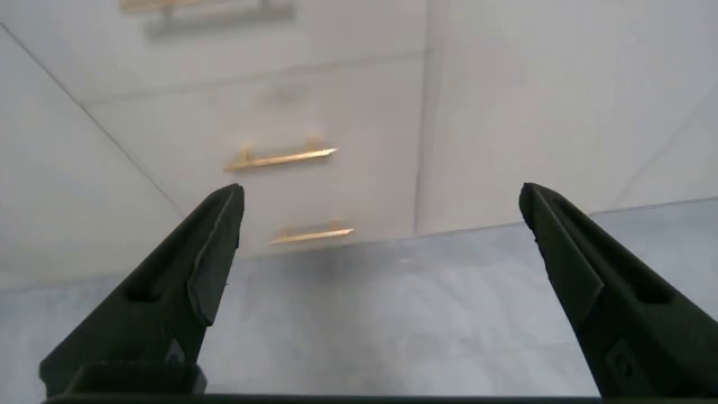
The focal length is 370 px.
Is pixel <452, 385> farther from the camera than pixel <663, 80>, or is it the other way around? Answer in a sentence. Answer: It would be pixel <452, 385>.
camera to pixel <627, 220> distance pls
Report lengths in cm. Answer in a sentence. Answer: The depth is 87 cm.
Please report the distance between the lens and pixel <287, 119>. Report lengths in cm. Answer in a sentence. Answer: That's 49 cm.
